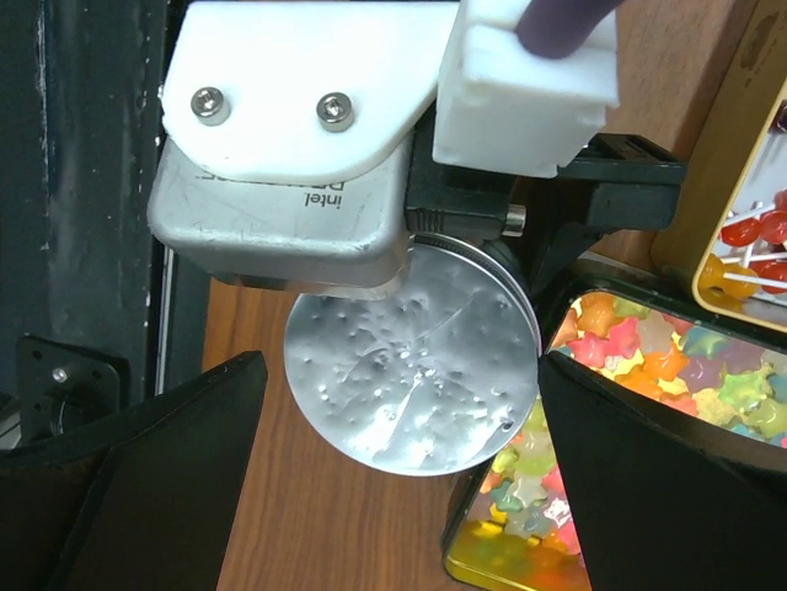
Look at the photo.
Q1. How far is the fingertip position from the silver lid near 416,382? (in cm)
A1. Distance is 1.5 cm.

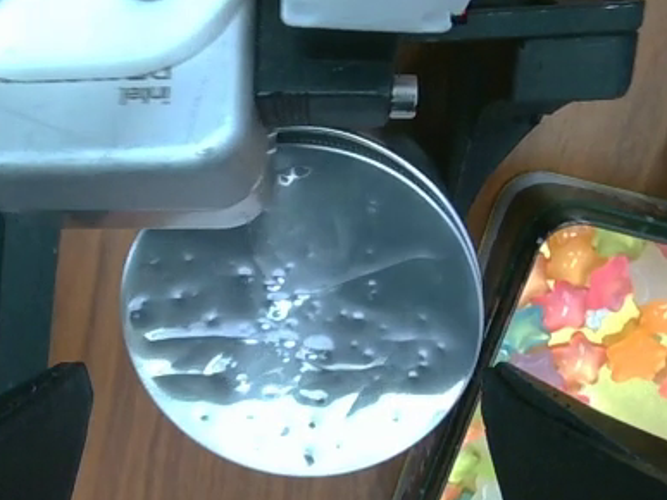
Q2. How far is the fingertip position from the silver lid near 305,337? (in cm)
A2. Distance is 1.4 cm.

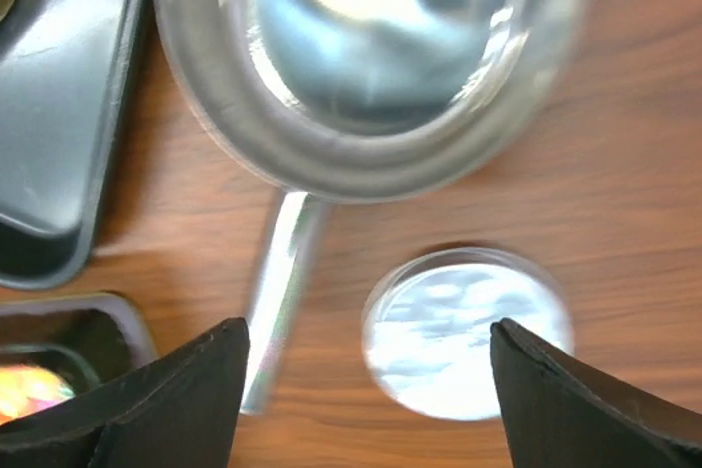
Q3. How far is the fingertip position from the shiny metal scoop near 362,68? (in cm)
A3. Distance is 9.2 cm.

